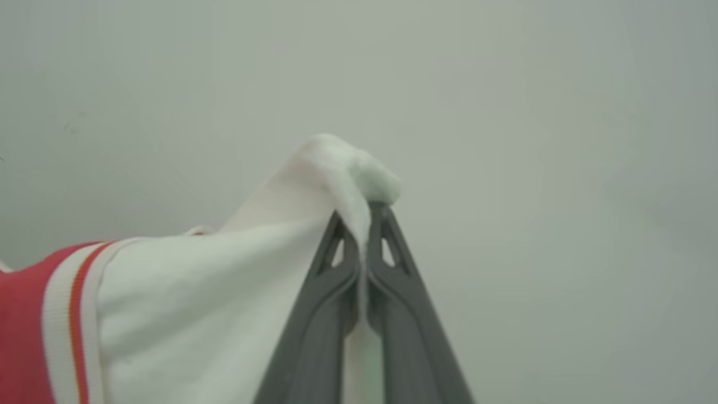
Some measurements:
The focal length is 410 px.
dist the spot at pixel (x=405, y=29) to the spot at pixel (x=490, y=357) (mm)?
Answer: Approximately 435 millimetres.
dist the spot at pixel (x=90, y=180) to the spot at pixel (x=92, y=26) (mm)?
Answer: Approximately 212 millimetres.
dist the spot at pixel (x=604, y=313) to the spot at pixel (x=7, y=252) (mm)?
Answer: Approximately 861 millimetres.
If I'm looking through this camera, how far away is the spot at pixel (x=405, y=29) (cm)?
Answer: I'd say 47.5 centimetres.
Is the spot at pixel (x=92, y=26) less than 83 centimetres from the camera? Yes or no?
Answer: yes
